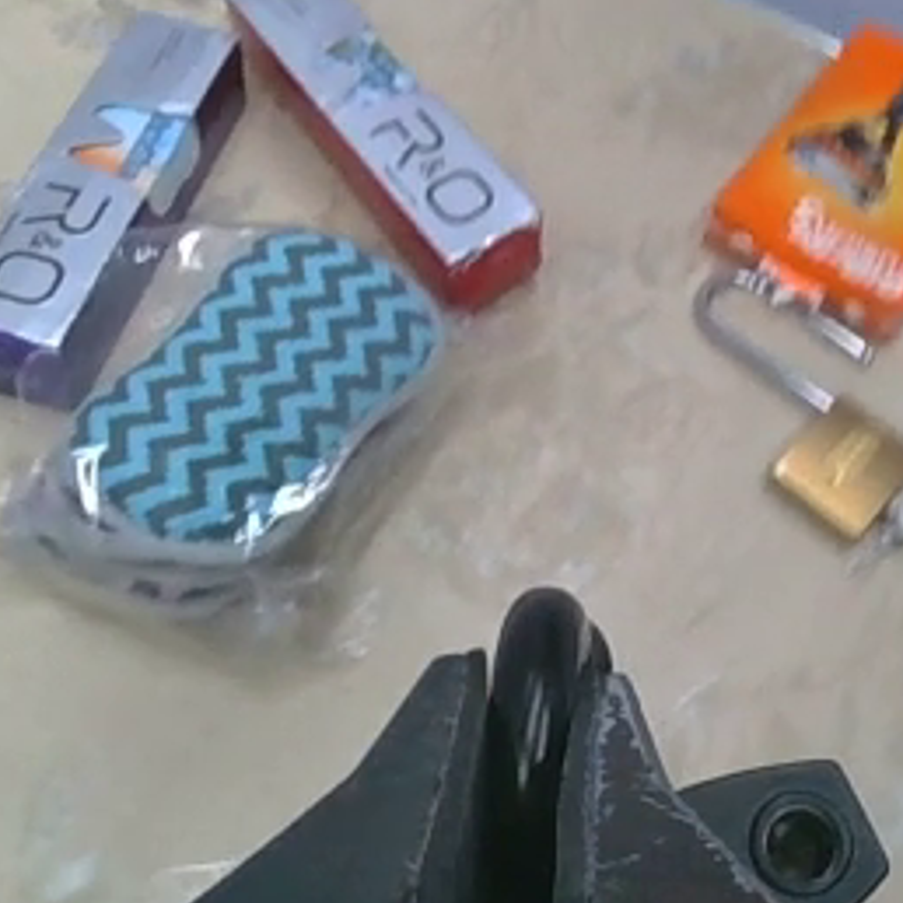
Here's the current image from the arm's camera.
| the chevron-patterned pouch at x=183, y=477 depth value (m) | 0.451 |
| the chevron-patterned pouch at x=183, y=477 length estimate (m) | 0.159 |
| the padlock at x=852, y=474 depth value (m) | 0.562 |
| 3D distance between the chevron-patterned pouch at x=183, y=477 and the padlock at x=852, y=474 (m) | 0.265 |
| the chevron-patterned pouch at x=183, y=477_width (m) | 0.083 |
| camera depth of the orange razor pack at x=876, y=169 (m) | 0.656 |
